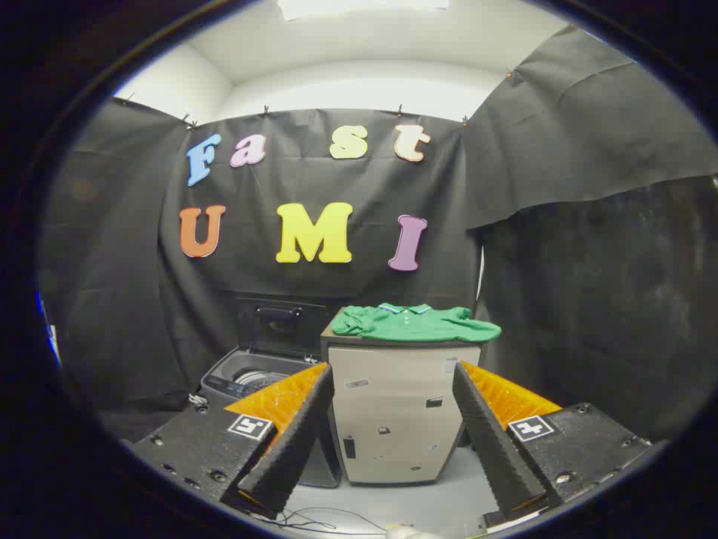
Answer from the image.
[request] how far away is the cabinet @ column 396, row 419 from the camera in this shot
Measure in cm.
[reply] about 48.1 cm
[request] what is distance of the green shirt @ column 414, row 322 to the camera
Measure in cm.
[reply] about 60.1 cm
[request] distance the spot at pixel column 372, row 203 and the washing machine @ column 250, row 374
Measure in cm.
[reply] about 94.9 cm
[request] Can you tell how far the spot at pixel column 565, row 275 is from the camera in cm?
[reply] about 50.6 cm
[request] What's nearer the camera in this picture, the washing machine @ column 250, row 374 or the spot at pixel column 462, row 200?
[reply] the washing machine @ column 250, row 374
[request] Find the distance between the green shirt @ column 414, row 322 and the spot at pixel column 261, row 145. Measure in cm.
[reply] about 126.4 cm
